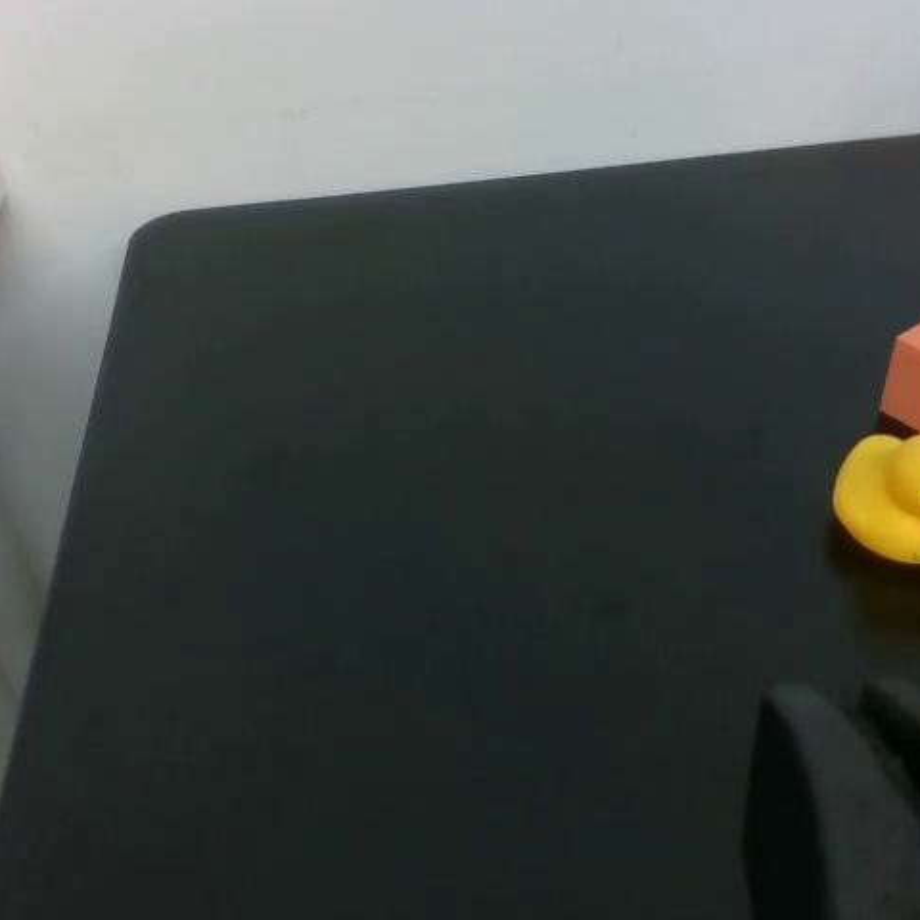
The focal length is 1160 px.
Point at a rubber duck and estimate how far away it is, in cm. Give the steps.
Pixel: (903, 493)
Edges: (907, 439), (907, 562)
Span in pixels = 562 - 439 = 123 px
True span ≈ 4.5 cm
Distance = focal length * true span / span in pixels = 1160 * 4.5 / 123 = 42.4 cm
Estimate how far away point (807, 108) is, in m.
0.720
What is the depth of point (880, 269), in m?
0.605
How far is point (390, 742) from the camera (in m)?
0.387
